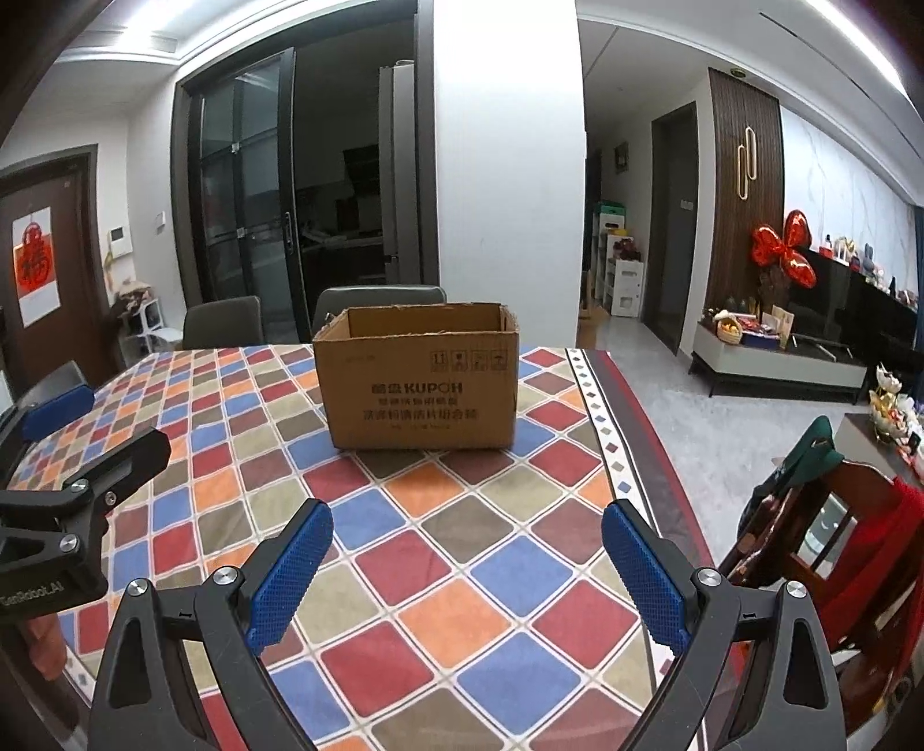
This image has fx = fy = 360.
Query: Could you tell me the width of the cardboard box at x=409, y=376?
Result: Approx. 22.4 centimeters.
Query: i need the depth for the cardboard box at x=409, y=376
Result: Approx. 38.1 centimeters.
